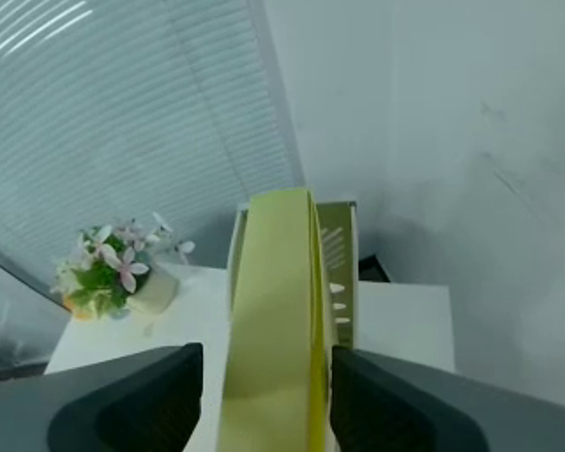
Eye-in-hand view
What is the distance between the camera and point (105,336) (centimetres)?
48.0cm
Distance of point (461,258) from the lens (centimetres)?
60.6cm
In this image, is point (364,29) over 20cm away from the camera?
yes
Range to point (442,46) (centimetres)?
39.4cm
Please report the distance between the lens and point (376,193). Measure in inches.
35.8in
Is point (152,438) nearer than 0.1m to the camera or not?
yes
